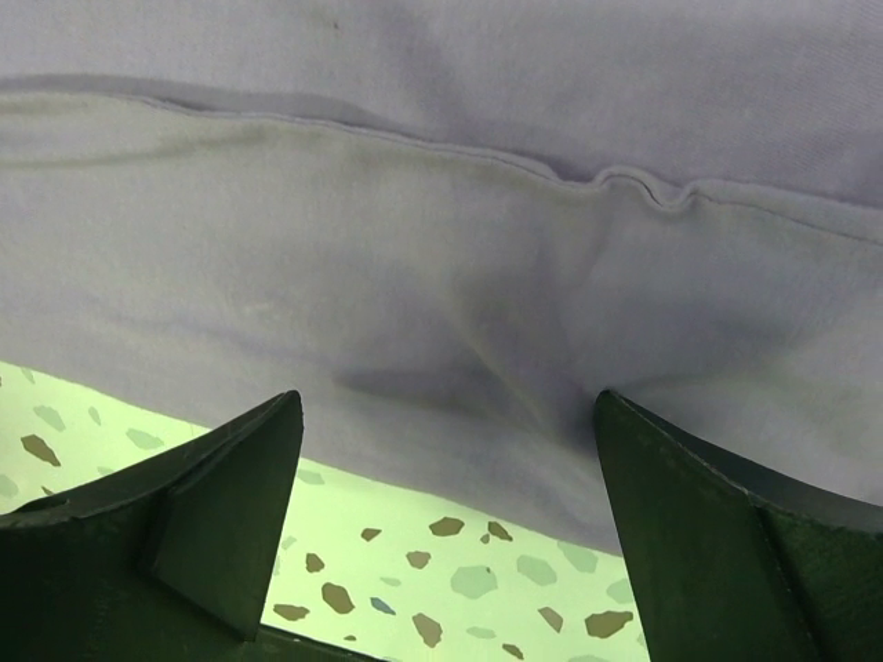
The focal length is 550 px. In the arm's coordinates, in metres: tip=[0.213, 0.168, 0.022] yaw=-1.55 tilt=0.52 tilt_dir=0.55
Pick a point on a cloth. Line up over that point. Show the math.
Cloth: pixel (449, 297)
Spot straight below the gripper: (461, 379)
Offset right in the image ~ -0.003 m
Offset up in the image ~ 0.026 m
Image right, in the arm's axes = (cos(yaw), sin(yaw)) = (cos(-1.55), sin(-1.55)) = (0.021, -1.000)
Image up, in the arm's axes = (-sin(yaw), cos(yaw)) = (1.000, 0.021)
Move = offset right * image right + offset up * image up = -0.003 * (0.021, -1.000) + 0.026 * (1.000, 0.021) = (0.026, 0.004) m
Goal = tip + move = (0.213, 0.168) + (0.026, 0.004) = (0.239, 0.172) m
Length of the move = sqrt(0.026**2 + 0.004**2) = 0.026 m
Lined up before moving (within 0.02 m)? 0.026 >= 0.02, so no
